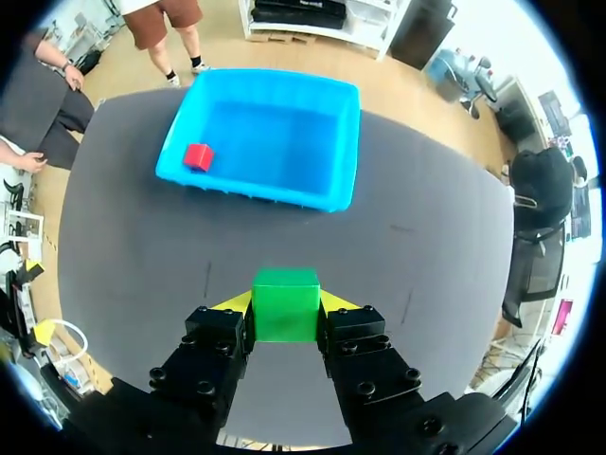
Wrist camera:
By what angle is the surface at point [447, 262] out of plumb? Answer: ~90 deg.
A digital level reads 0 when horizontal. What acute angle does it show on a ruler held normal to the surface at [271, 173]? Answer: ~89 deg.
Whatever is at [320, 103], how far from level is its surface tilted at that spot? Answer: ~86 deg.
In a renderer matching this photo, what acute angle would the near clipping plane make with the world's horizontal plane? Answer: ~5 deg.
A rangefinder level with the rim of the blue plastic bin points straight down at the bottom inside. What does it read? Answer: ~0.072 m.
